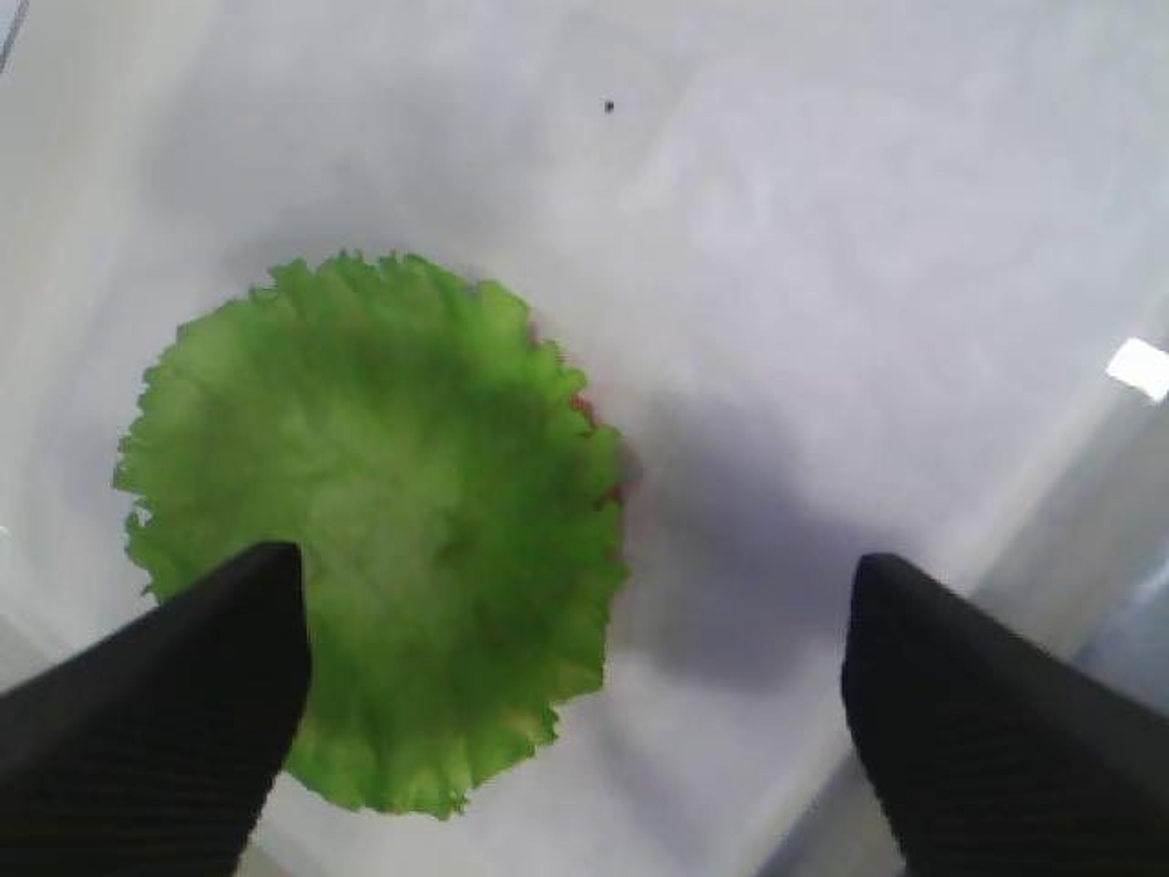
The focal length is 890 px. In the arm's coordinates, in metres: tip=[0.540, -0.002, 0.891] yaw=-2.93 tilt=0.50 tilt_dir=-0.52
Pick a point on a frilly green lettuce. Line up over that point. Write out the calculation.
Frilly green lettuce: at (362, 412)
Spot straight below the gripper: (699, 520)
Error right in the picture ≈ -0.065 m
Error up in the picture ≈ 0.021 m
Picture right, in the arm's axes = (cos(yaw), sin(yaw)) = (cos(-2.93), sin(-2.93)) = (-0.978, -0.210)
Picture up, in the arm's axes = (-sin(yaw), cos(yaw)) = (0.210, -0.978)
Move = error right × picture right + error up × picture up = -0.065 × (-0.978, -0.210) + 0.021 × (0.210, -0.978) = (0.068, -0.007) m
Goal = tip + move = (0.540, -0.002) + (0.068, -0.007) = (0.608, -0.009) m
Length of the move = √(0.068² + (-0.007)²) = 0.068 m
Lined up before the move (within 0.02 m)? 0.068 ≥ 0.02, so no
